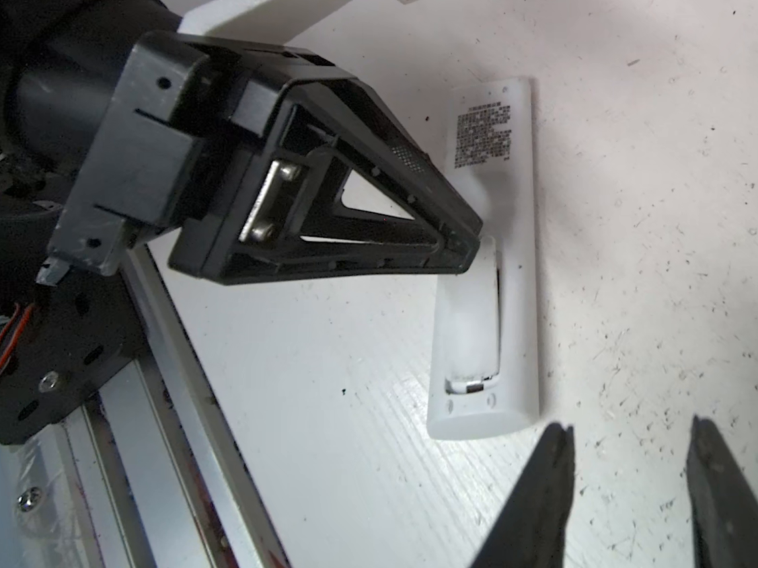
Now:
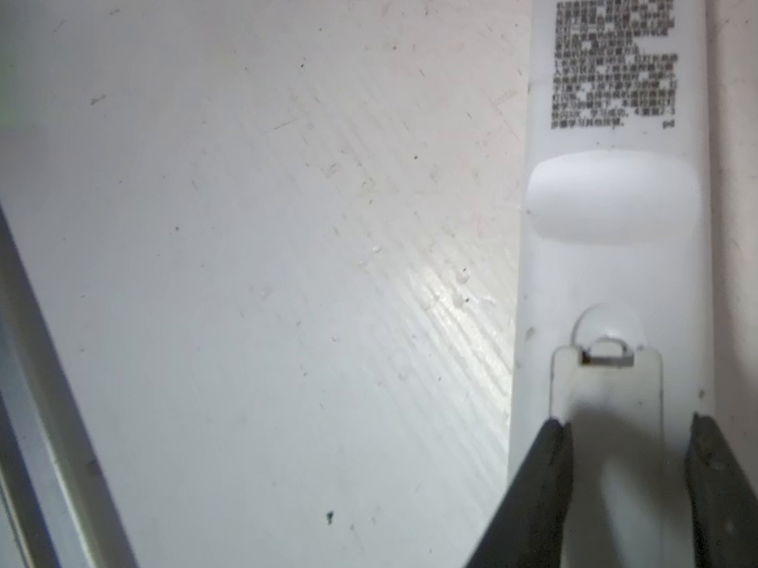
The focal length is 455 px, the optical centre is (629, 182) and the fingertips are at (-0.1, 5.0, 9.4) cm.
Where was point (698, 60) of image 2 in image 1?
[524, 135]
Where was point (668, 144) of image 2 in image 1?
[506, 167]
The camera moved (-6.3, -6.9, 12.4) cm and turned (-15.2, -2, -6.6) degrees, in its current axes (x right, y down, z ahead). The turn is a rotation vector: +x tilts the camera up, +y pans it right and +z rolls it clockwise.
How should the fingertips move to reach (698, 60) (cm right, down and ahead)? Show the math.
Match in image 1: (524, 135)
Lens distortion: small
With the camera's turn undone = (524, 135) rotated by (15.2, 2, 6.6) degrees = (548, -4)
Disparity in x = 548 − 698 = -150 px
Pixels from centre = 548 − 629 = -81 px
Depth = (focal length × move right − pixels from centre × move ahead) ÷ disparity = (455 × (-6.3) − (-81) × 12.4) ÷ (-150) = (-2866.5 − (-1004.4)) ÷ (-150) = -1862.1 ÷ (-150) = 12.4 cm
Right of the camera ≈ 1.9 cm
Down from the camera ≈ -3.1 cm
Offset = (right, down, depth) − fingertips = (1.9, -3.1, 12.4) − (-0.1, 5.0, 9.4) = (2.0, -8.1, 3.0) cm
Would the fingertips close on that exact spot? no
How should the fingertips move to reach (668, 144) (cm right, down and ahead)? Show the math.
Match in image 1: (506, 167)
Lens distortion: small
With the camera's turn undone = (506, 167) rotated by (15.2, 2, 6.6) degrees = (527, 29)
Disparity in x = 527 − 668 = -141 px
Pixels from centre = 527 − 629 = -102 px
Depth = (focal length × move right − pixels from centre × move ahead) ÷ disparity = (455 × (-6.3) − (-102) × 12.4) ÷ (-141) = (-2866.5 − (-1264.8)) ÷ (-141) = -1601.7 ÷ (-141) = 11.4 cm
Right of the camera = (x − centre x) × depth ÷ focal length = (668 − 629) × 11.4 ÷ 455 = 1.0 cm
Down from the camera = (y − centre y) × depth ÷ focal length = (144 − 182) × 11.4 ÷ 455 = -1.0 cm
Offset = (right, down, depth) − fingertips = (1.0, -1.0, 11.4) − (-0.1, 5.0, 9.4) = (1.1, -6.0, 2.0) cm
Would the fingertips close on that exact spot? no
